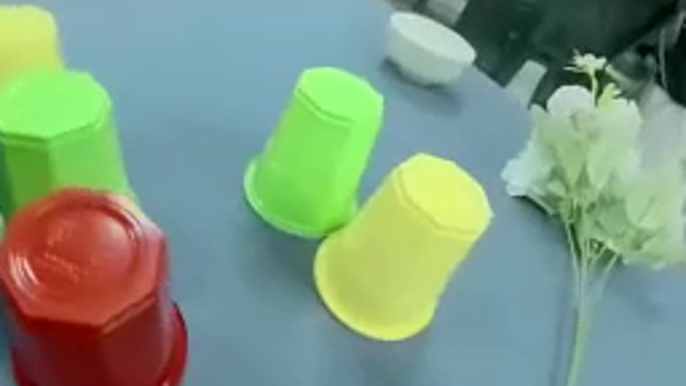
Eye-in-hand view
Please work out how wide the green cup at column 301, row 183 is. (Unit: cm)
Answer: around 5.0 cm
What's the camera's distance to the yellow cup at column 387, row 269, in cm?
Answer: around 18.4 cm
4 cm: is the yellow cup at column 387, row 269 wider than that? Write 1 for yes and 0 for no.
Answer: 1
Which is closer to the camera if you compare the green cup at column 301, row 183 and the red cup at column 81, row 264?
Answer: the red cup
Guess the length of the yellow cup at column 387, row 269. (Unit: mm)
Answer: around 93 mm
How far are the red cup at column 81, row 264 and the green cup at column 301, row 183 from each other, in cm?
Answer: around 13.4 cm
